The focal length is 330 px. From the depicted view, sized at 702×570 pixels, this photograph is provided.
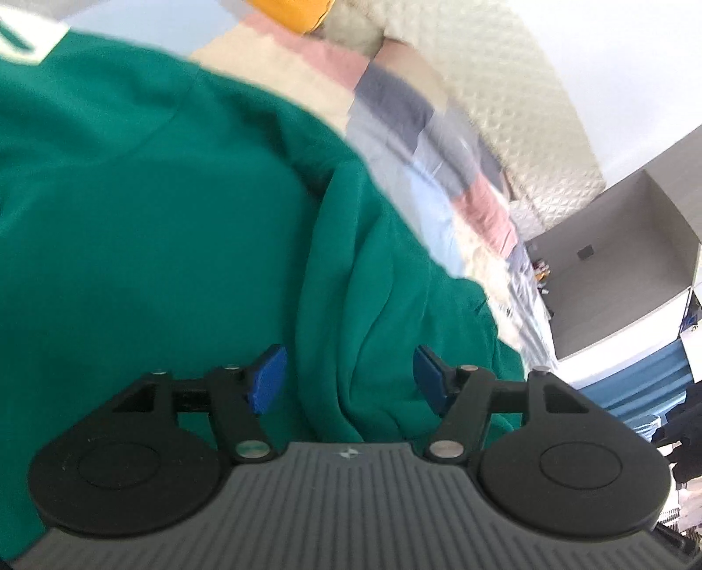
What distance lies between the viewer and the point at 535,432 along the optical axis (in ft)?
0.200

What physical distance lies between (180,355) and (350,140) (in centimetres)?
39.1

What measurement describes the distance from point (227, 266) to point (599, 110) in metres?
1.370

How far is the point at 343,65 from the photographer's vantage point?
1.715ft

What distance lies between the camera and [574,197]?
1116 mm

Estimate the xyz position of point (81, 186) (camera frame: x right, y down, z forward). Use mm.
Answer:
(-127, -42, 114)

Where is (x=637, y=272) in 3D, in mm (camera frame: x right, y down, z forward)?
(1369, -17, 1153)

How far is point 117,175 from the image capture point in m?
0.136

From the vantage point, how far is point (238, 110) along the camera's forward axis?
0.816 feet

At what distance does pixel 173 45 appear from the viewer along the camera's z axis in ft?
0.866

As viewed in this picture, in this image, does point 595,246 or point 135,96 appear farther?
point 595,246

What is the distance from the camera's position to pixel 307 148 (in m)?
0.268

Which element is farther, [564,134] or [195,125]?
[564,134]

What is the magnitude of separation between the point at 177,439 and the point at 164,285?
0.104m

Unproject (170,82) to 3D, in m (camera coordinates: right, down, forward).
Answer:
(-0.143, -0.153, 0.202)

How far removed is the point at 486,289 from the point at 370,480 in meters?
0.668

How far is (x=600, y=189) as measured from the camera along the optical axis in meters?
1.091

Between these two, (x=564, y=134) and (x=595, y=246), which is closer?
(x=564, y=134)

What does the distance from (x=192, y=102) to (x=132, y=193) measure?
121 mm

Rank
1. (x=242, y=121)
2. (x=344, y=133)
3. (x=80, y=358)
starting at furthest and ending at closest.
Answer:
1. (x=344, y=133)
2. (x=242, y=121)
3. (x=80, y=358)

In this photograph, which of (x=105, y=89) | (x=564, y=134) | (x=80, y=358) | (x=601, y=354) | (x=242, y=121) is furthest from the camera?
(x=601, y=354)

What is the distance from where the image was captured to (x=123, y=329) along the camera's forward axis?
118mm

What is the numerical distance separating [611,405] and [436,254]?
2.025 metres
